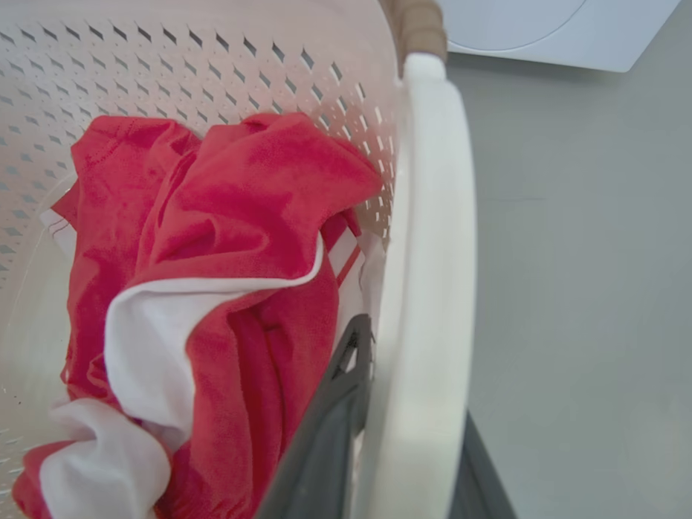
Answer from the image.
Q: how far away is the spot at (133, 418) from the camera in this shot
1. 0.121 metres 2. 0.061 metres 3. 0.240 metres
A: 1
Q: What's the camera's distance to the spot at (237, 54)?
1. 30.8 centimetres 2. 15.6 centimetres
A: 2
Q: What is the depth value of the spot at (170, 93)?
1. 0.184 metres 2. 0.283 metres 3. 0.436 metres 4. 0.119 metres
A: 1
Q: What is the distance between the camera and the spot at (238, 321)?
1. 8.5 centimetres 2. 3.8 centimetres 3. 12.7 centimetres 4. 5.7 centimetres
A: 3
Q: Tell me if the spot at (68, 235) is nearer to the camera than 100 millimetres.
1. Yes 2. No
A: 2
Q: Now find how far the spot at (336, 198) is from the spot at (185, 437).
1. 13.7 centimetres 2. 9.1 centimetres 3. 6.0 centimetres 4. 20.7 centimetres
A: 2
